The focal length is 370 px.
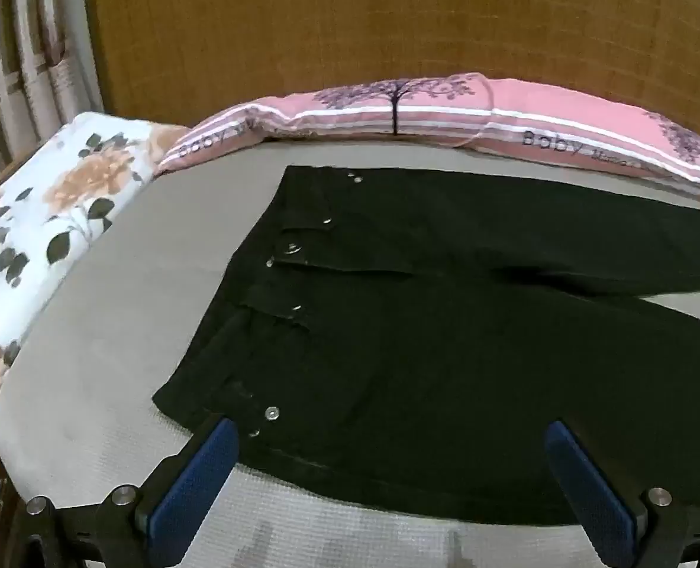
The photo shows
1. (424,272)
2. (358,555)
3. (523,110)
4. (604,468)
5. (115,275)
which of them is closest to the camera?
(604,468)

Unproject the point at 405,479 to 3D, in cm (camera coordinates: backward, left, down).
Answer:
(-19.2, -3.1, 11.6)

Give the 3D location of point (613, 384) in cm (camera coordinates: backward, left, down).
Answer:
(-21.7, -20.0, 7.5)

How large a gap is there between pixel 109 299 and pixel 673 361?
1.907ft

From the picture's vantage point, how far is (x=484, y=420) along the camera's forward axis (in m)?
0.21

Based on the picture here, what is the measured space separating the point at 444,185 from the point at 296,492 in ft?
1.20

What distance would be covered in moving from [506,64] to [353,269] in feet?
1.75

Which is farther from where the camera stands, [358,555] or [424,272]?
[424,272]

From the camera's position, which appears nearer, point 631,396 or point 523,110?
point 631,396

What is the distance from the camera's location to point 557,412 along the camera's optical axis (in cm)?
21.0

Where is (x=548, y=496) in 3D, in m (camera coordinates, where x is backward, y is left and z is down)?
(-0.171, -0.119, 0.130)

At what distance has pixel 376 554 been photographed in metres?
0.17

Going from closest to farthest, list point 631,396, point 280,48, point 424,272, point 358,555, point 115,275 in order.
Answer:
1. point 358,555
2. point 631,396
3. point 424,272
4. point 115,275
5. point 280,48

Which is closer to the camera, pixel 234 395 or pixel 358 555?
pixel 358 555

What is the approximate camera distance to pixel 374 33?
571 millimetres

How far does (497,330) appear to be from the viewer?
26.2 cm

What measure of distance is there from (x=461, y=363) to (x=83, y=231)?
53.8 cm

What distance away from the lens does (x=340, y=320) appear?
0.923 feet

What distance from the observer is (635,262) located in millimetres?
311

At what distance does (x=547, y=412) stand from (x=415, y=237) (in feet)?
0.62

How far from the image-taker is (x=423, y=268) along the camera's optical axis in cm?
31.1

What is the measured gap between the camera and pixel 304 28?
590 millimetres

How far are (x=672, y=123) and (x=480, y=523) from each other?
708 mm
